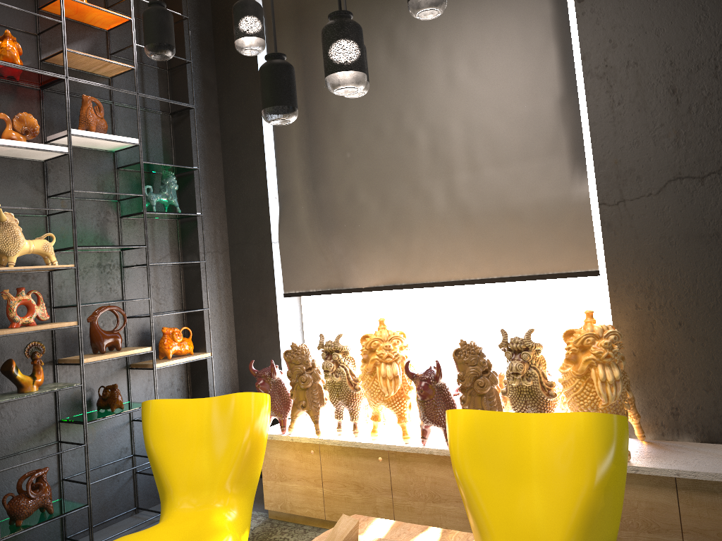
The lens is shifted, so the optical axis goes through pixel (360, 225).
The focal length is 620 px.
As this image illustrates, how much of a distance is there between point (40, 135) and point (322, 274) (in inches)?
77.5

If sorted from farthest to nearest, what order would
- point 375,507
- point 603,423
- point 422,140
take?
point 422,140 → point 375,507 → point 603,423

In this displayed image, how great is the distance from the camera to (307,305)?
472cm

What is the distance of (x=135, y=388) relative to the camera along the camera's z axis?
13.6 ft

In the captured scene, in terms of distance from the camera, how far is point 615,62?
10.0 ft

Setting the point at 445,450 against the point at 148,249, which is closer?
the point at 445,450

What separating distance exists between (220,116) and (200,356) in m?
1.83

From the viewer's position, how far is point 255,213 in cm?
463

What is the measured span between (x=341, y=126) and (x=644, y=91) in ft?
6.28

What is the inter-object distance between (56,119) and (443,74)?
2430 mm

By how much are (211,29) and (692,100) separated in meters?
3.51

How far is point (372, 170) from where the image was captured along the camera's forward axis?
4.07 m

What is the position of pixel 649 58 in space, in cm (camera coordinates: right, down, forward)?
(138, -80, 298)

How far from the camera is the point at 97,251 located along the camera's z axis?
4031 mm

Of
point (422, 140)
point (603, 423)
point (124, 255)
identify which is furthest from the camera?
point (124, 255)

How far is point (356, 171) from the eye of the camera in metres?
4.13

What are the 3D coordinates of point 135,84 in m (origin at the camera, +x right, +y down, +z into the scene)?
(-1.49, -0.93, 4.12)

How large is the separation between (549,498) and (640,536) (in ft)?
2.67

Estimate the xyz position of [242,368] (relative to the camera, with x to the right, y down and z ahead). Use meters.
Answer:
(-0.89, 1.08, 4.68)

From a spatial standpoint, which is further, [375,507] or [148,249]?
[148,249]

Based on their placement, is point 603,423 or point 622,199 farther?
point 622,199

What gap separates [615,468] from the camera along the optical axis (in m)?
2.06

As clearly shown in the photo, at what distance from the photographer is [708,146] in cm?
284
